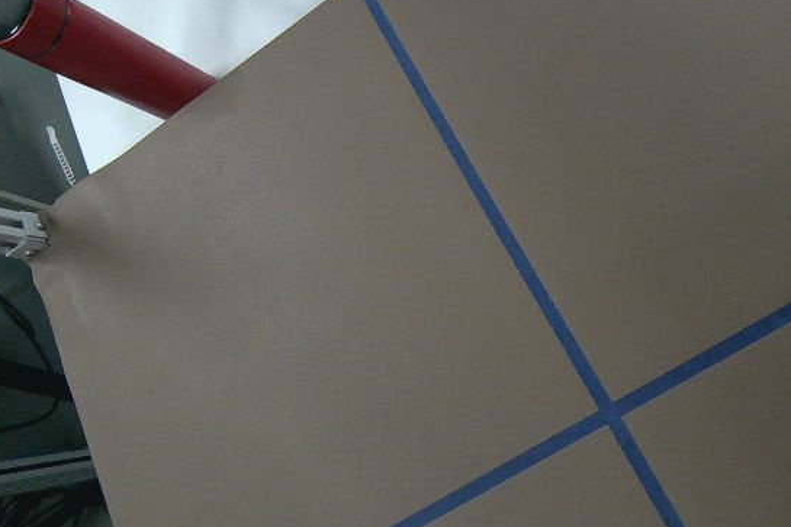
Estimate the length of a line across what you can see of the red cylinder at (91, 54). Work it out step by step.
True size ≈ 5.8 cm
Edge pixels: (77, 80), (111, 21)
Apparent size = √((111 - 77)² + (80 - 21)²) = 68 px
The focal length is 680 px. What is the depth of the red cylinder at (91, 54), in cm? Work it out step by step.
Depth = focal length × true size / apparent size = 680 × 5.8 / 68 = 58.0 cm
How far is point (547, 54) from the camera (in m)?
0.501
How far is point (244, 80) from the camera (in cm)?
58.9
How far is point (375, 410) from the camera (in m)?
0.493
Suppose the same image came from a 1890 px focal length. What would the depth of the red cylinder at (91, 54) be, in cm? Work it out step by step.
Depth = focal length × true size / apparent size = 1890 × 5.8 / 68 = 161.2 cm
